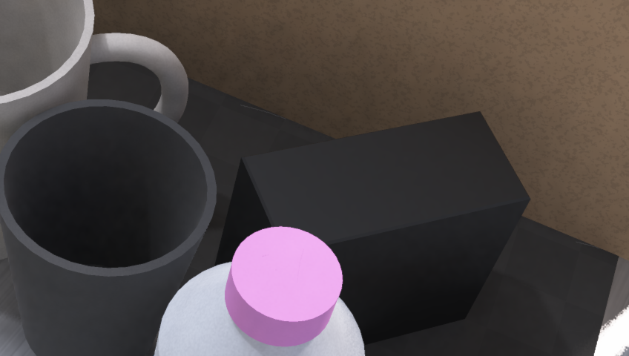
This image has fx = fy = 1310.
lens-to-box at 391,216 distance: 43 cm
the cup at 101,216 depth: 47 cm
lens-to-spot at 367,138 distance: 45 cm
